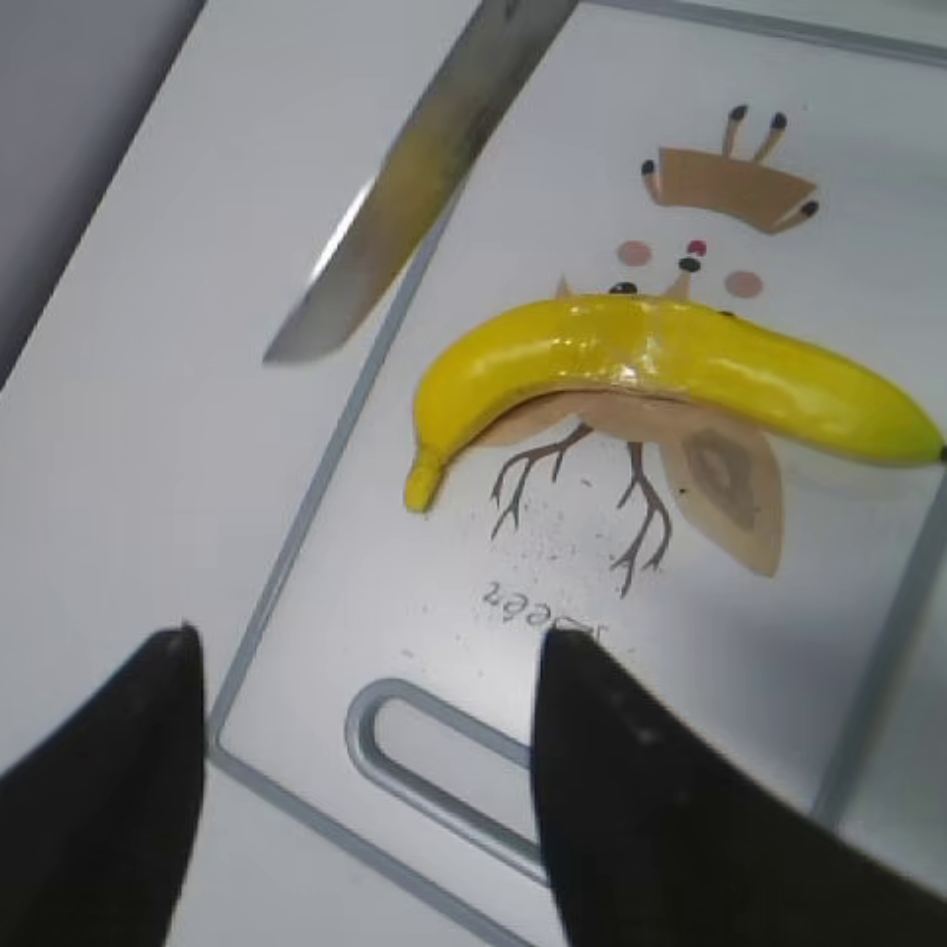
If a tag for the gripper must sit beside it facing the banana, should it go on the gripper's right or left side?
right

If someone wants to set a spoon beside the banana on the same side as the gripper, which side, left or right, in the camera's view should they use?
left

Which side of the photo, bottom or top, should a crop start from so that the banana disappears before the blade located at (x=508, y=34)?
bottom

